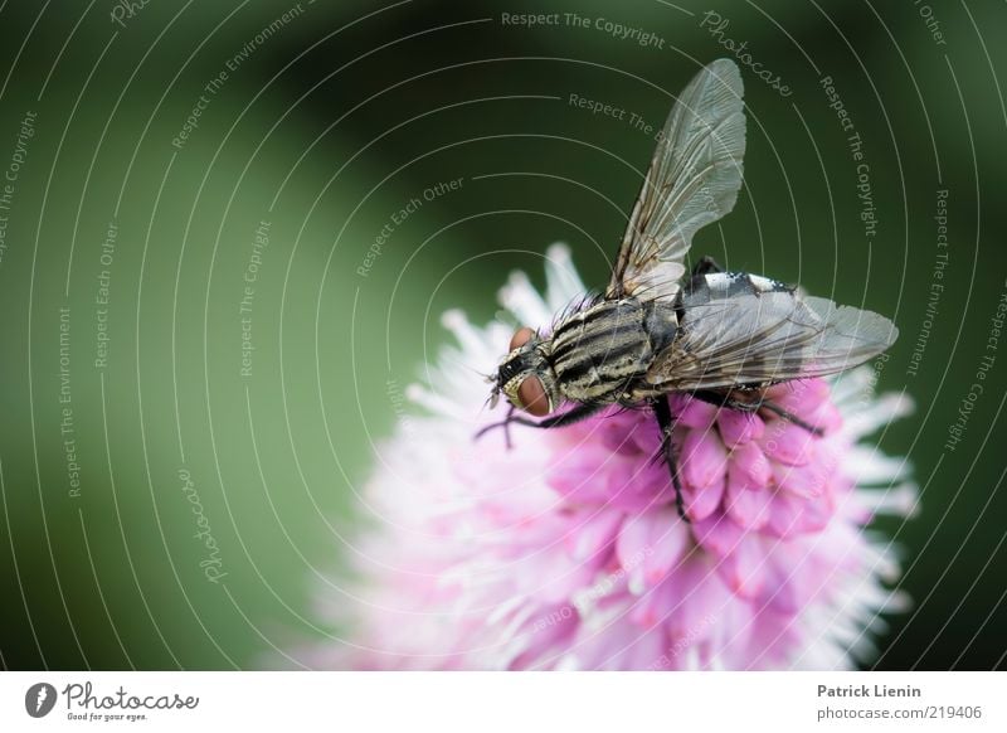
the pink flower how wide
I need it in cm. Around 1.5 centimeters
